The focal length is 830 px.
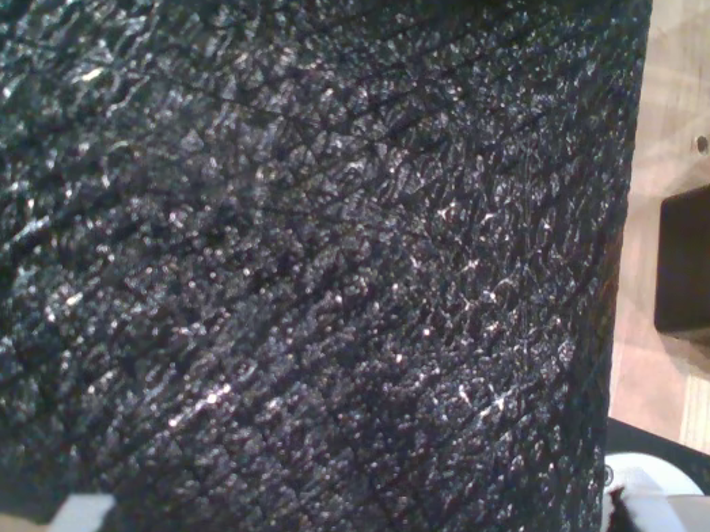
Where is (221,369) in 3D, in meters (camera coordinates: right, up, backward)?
(-0.032, -0.025, -0.198)

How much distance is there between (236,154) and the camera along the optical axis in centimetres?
21.3

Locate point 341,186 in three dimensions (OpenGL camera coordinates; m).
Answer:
(-0.004, 0.021, -0.225)

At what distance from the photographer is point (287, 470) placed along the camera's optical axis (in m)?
0.20

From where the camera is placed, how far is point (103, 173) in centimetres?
19.6

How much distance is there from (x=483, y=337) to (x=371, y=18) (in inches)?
3.87

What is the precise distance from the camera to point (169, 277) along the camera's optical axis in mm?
197

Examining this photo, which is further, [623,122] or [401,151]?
[623,122]

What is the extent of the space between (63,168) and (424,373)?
0.10 meters

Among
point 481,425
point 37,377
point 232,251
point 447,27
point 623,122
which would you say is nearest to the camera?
point 37,377

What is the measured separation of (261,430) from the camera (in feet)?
0.66

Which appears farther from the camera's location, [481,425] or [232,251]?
[481,425]

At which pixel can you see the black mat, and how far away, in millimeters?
[292, 232], 214 millimeters

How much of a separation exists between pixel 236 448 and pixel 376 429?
0.122 feet

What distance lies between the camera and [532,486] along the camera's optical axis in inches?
9.15

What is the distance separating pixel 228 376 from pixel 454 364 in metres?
0.06

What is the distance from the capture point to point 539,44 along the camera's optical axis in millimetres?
275

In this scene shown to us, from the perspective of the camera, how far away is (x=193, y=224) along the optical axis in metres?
0.20
